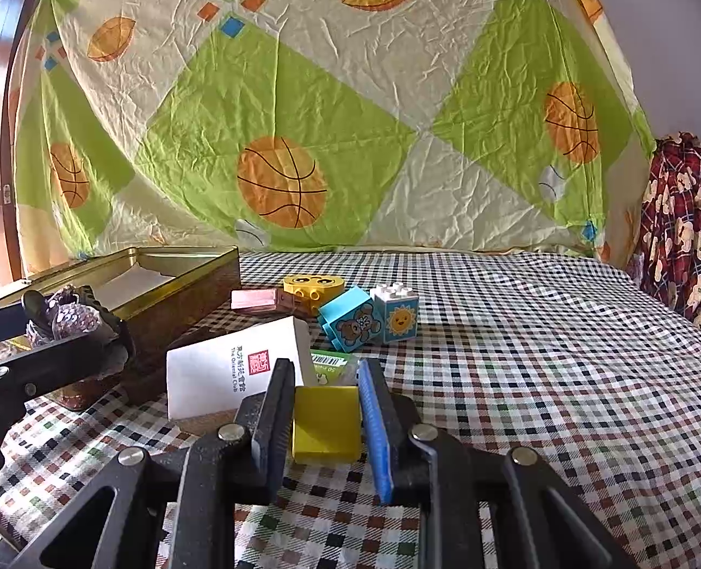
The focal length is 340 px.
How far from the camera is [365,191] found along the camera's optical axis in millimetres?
537

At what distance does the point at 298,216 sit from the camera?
553 mm

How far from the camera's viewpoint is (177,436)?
154 millimetres

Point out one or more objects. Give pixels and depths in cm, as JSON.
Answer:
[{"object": "white box", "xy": [233, 375], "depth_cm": 14.7}, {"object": "green packet", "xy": [332, 362], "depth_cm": 19.4}, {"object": "yellow block", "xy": [324, 423], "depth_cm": 11.3}, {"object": "pouch", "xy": [70, 312], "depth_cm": 11.3}, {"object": "pink block", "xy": [255, 299], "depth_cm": 25.3}, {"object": "tin", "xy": [190, 288], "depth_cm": 29.7}]

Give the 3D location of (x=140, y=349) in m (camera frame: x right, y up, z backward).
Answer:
(-0.163, -0.052, -0.220)

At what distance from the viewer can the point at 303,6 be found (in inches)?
17.21

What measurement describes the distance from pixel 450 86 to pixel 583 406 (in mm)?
515

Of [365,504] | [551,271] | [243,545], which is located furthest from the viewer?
[551,271]

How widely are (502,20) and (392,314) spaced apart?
0.594 m

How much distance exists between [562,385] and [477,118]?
1.520 ft

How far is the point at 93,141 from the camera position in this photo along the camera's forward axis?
1.688 feet

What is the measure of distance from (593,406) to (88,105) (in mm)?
940

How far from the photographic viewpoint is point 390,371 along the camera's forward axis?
0.753 feet

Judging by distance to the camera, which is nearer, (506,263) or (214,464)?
(214,464)

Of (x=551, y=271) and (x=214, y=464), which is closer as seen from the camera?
(x=214, y=464)

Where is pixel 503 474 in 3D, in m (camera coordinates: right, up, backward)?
(0.038, -0.046, -0.066)

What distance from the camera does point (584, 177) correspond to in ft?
1.615

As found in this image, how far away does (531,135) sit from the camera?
491 millimetres
